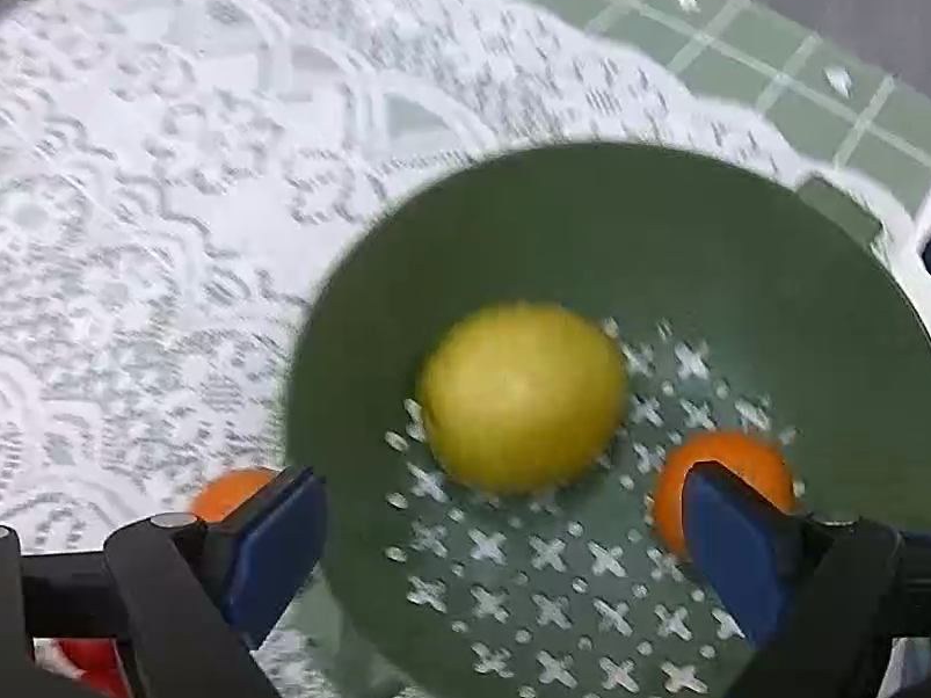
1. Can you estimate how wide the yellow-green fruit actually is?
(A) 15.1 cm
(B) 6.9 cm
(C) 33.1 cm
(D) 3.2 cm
B
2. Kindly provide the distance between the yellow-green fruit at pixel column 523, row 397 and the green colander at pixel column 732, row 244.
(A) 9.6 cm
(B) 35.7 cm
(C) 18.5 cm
A
